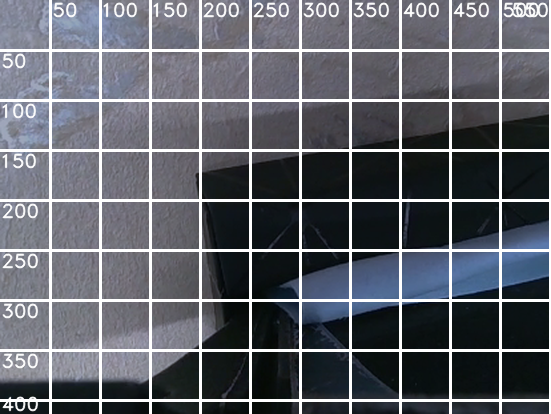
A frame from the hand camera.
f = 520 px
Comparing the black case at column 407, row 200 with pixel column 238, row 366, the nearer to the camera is pixel column 238, row 366.
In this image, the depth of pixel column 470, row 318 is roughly 157 millimeters.
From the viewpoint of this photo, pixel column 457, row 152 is 131 millimeters away.
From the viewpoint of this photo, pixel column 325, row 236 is 117 millimeters away.
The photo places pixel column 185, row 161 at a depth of 133 millimeters.
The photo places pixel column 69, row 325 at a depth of 142 millimeters.
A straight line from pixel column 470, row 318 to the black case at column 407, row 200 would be 60 millimeters long.
